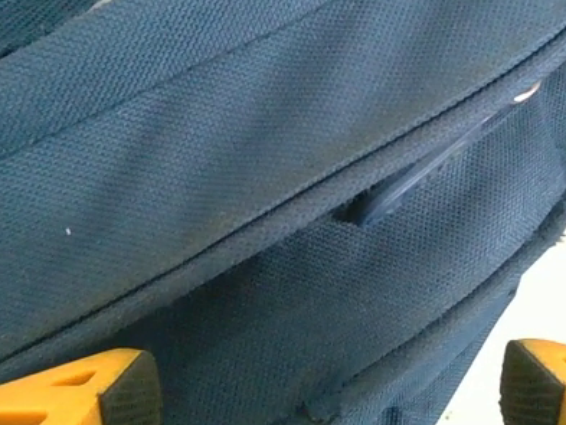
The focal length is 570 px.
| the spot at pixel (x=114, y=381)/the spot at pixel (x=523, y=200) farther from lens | The spot at pixel (x=523, y=200) |
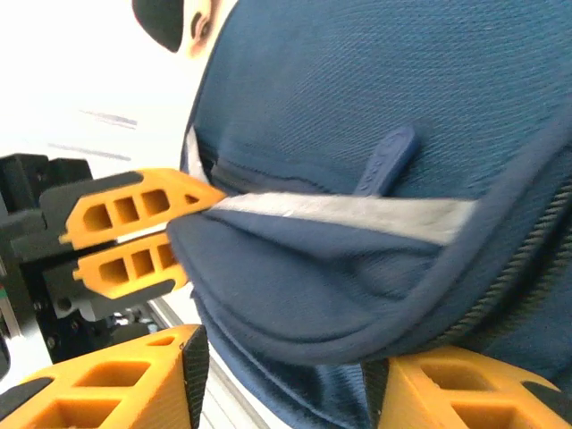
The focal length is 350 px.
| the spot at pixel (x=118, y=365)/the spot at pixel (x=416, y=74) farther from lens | The spot at pixel (x=416, y=74) |
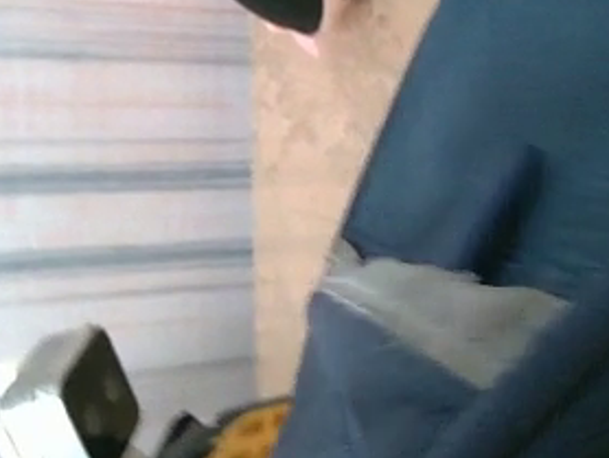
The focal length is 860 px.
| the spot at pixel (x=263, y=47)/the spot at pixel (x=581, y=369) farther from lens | The spot at pixel (x=263, y=47) |
